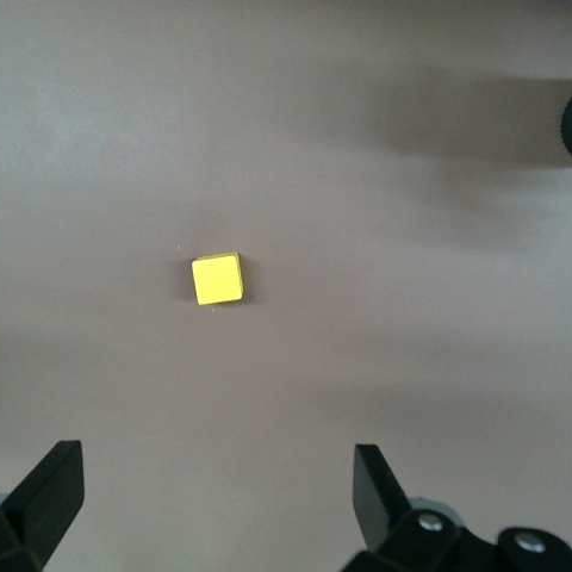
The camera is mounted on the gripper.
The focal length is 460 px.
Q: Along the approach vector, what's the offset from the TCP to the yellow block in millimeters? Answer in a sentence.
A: Looking down the gripper's axis, the fingertips are behind the yellow block by 351 mm.
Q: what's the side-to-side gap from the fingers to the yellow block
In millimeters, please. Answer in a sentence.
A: I need to move sideways to line up with the yellow block, and the move is 25 mm left.
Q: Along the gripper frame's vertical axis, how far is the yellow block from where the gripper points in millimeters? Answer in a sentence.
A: In the gripper frame, the vertical correction needed to align with the yellow block is 35 mm up.
